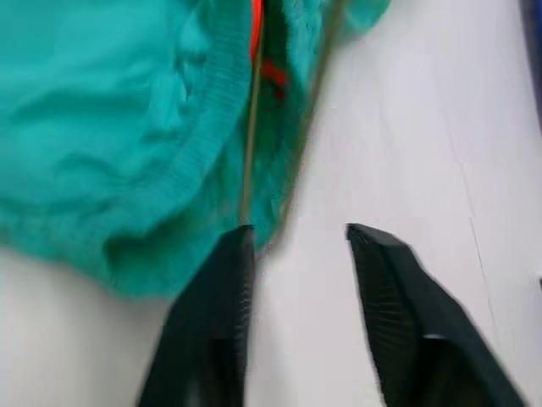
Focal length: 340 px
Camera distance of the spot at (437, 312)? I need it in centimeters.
Depth: 6.2 centimeters.
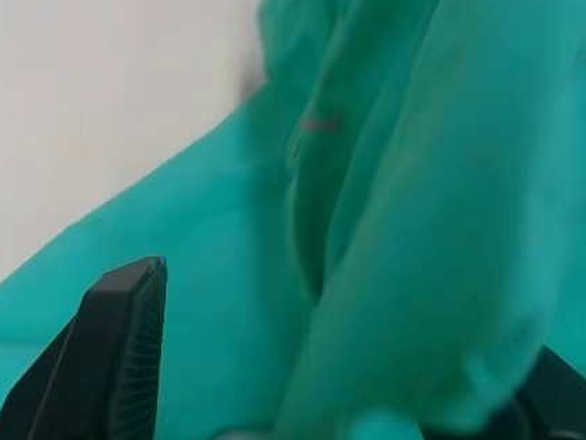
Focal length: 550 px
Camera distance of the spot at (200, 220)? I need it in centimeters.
Depth: 20.3 centimeters.
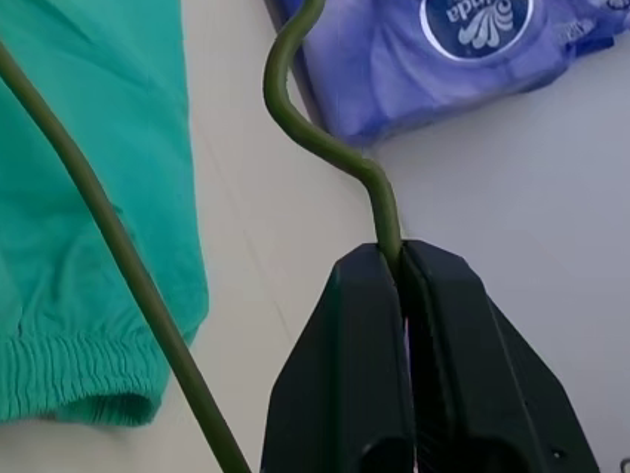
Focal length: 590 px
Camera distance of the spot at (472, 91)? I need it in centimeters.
Depth: 58.2 centimeters.
